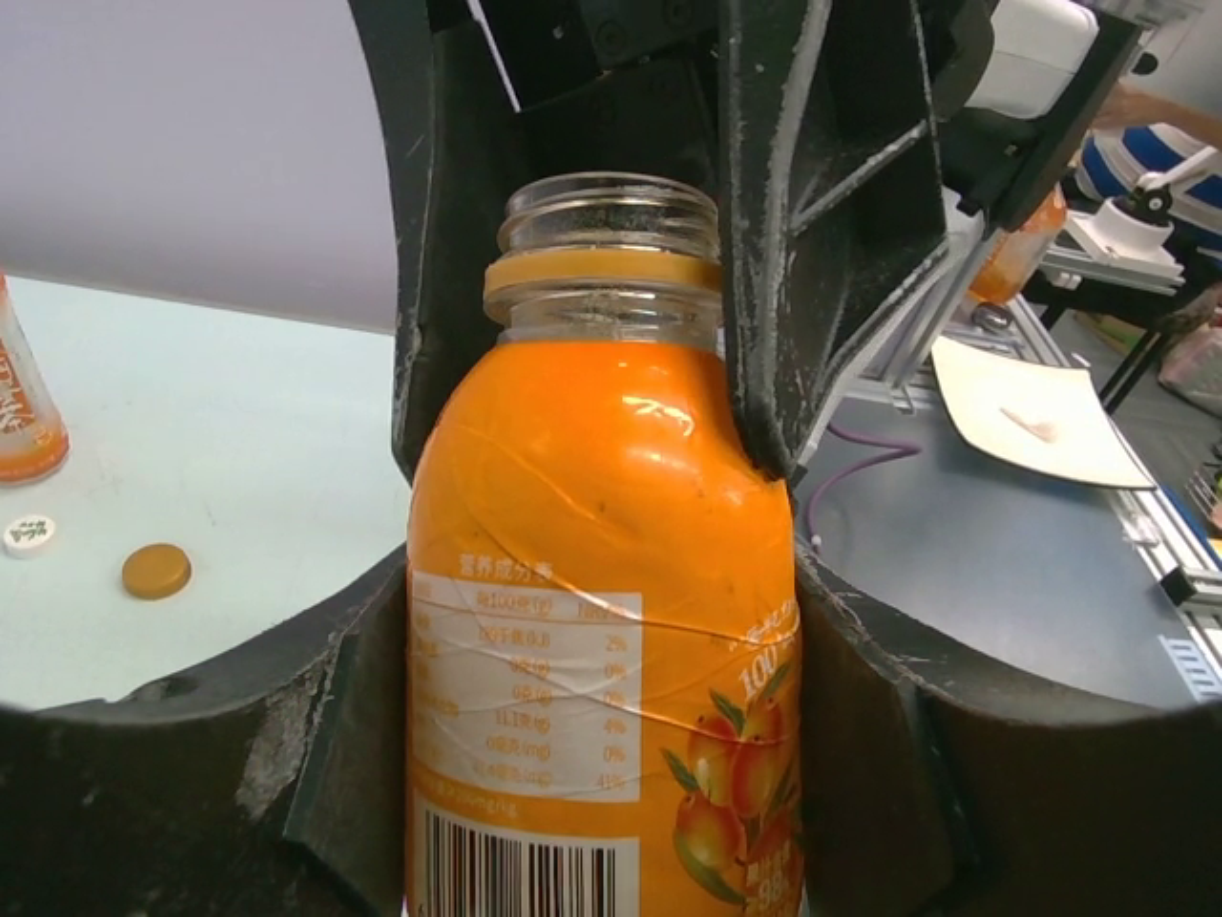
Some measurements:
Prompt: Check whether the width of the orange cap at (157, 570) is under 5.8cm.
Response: Yep.

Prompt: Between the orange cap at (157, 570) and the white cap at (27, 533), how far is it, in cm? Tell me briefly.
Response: About 9.2cm apart.

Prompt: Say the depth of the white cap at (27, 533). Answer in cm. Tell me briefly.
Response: Around 50.3cm.

